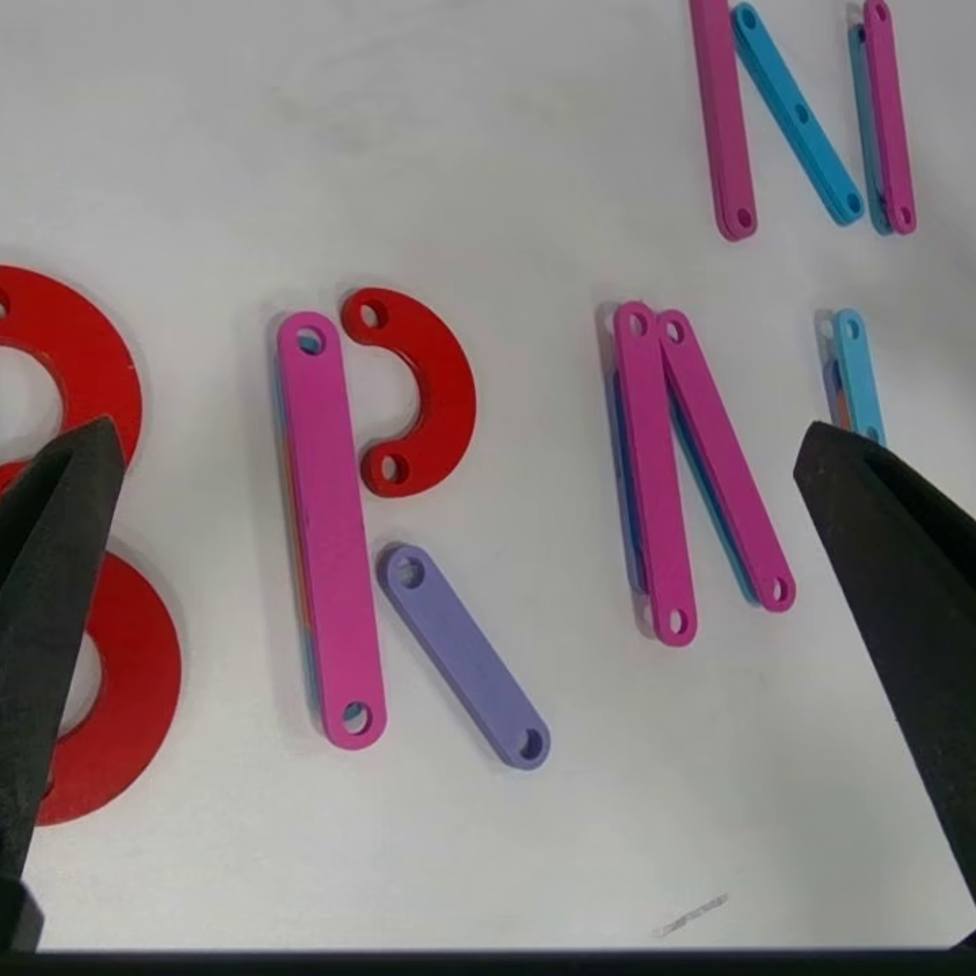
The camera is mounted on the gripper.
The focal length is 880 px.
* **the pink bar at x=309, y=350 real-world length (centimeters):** 13.1
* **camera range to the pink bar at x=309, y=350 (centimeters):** 27.2
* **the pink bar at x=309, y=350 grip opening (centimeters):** 2.0
